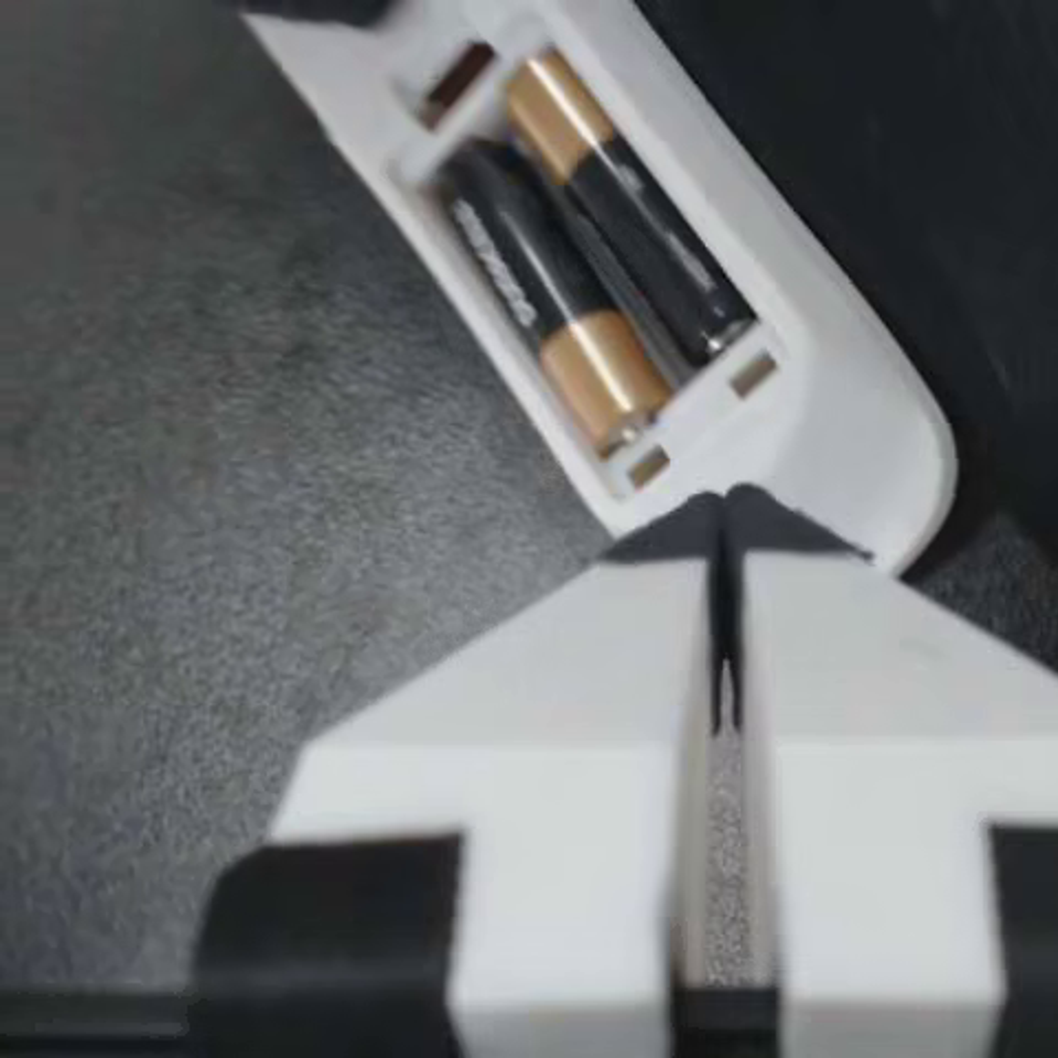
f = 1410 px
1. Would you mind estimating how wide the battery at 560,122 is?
0.4in.
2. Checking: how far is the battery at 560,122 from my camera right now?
7.6in.
